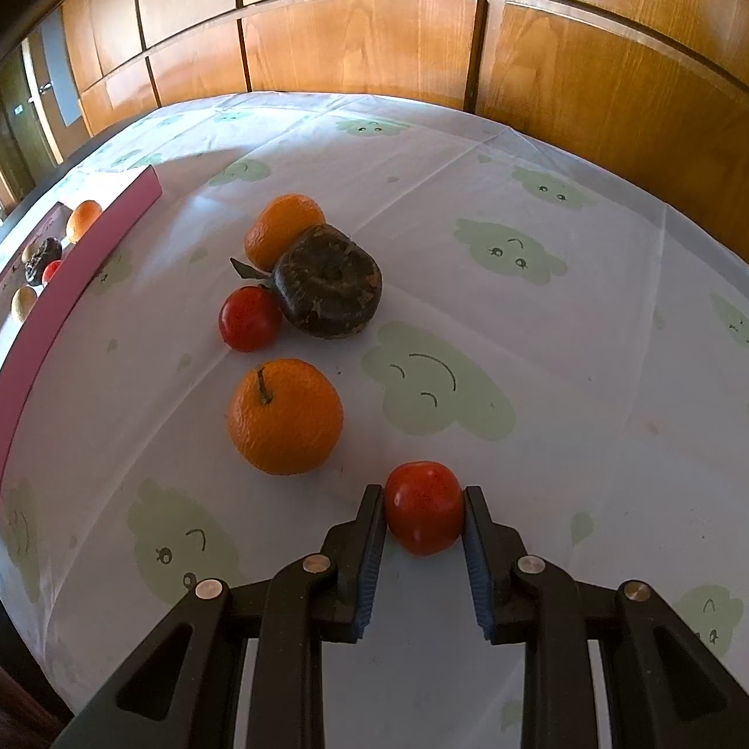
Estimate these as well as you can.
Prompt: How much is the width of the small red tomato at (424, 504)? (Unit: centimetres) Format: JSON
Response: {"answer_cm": 2.5}

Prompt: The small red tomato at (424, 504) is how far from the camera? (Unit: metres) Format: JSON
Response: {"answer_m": 0.104}

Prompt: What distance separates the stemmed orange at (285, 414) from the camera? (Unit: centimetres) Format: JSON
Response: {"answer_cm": 10.1}

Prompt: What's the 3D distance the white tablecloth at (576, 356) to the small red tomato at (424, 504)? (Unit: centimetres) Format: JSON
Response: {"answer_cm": 10.3}

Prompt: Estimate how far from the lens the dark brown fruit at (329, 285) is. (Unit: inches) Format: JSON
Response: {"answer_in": 5.1}

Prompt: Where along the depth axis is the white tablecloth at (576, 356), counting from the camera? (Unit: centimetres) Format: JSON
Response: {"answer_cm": 15.7}

